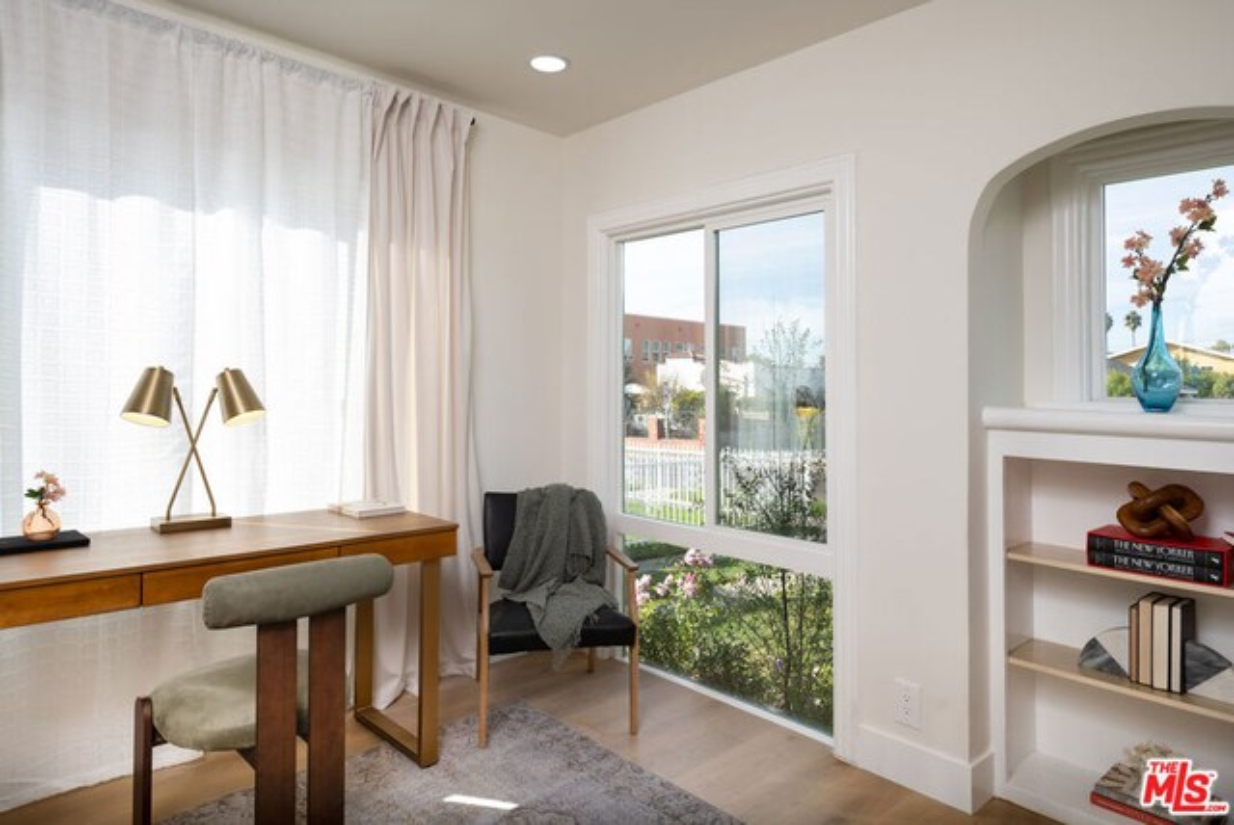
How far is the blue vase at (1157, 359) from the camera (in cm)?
220.1
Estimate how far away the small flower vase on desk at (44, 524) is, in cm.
220.9
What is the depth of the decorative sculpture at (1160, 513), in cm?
217.4
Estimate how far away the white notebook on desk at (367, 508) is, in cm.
278.7
